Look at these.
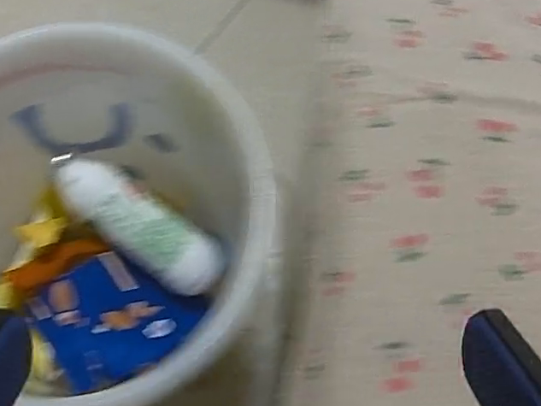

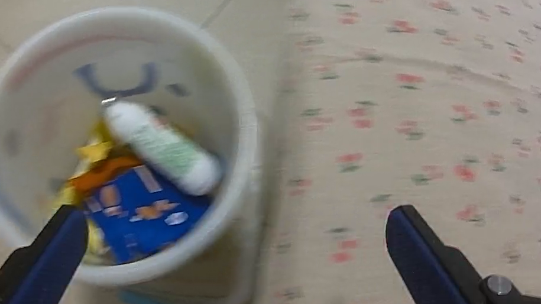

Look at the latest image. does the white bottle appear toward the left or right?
left

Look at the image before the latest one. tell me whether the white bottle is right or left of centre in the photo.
left

